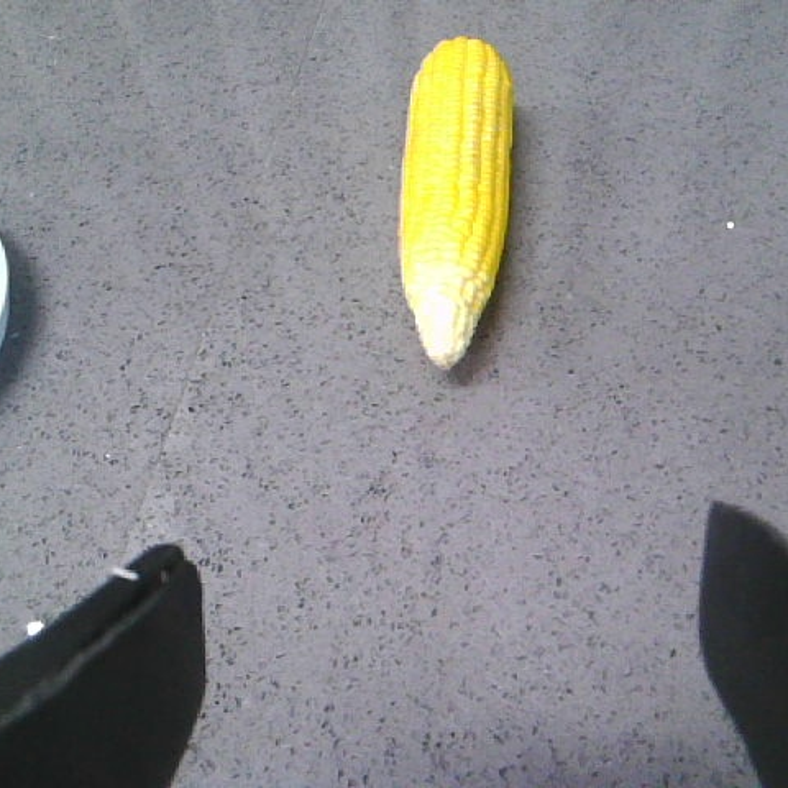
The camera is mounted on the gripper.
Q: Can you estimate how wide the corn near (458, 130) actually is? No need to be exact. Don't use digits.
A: Two inches.
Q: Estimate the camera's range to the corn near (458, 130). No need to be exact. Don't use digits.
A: Fourteen inches.
